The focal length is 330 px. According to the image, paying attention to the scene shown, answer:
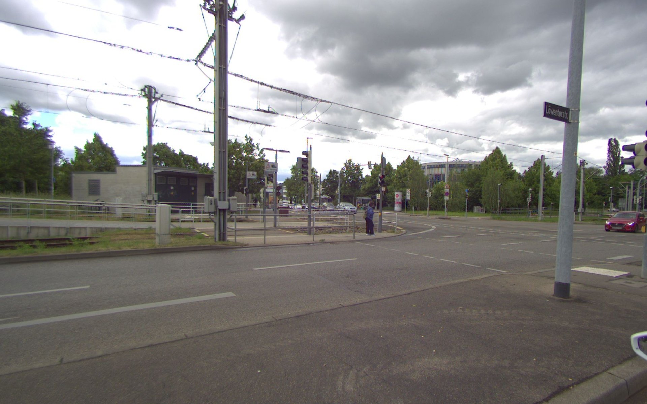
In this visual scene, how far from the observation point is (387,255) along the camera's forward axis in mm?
9202

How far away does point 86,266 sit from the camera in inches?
282

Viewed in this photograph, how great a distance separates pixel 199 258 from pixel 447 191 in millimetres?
53630

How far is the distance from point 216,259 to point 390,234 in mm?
8929

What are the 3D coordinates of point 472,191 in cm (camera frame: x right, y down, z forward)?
(2864, -243, 6479)

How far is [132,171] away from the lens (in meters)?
27.1

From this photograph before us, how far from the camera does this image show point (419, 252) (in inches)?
396

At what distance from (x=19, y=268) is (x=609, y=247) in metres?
17.3

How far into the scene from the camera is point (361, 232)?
15124mm

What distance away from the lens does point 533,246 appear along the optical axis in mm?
11827

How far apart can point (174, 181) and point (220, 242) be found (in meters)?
21.4

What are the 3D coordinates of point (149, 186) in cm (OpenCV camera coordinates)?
(-1184, -117, 2223)

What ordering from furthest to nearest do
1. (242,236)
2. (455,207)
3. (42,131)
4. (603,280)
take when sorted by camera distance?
(455,207)
(42,131)
(242,236)
(603,280)

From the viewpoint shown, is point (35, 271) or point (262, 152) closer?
point (35, 271)

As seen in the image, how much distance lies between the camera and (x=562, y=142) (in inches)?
193

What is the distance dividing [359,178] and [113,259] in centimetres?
7017

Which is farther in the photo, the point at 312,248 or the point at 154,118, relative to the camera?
the point at 154,118

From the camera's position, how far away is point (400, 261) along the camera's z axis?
8314mm

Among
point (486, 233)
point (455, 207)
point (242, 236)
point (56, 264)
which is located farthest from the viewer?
point (455, 207)

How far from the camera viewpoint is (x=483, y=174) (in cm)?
6372

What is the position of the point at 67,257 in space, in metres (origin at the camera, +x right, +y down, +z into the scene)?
(-6.26, 1.22, 8.05)

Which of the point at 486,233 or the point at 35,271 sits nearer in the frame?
the point at 35,271

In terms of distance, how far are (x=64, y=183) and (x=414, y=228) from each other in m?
33.9
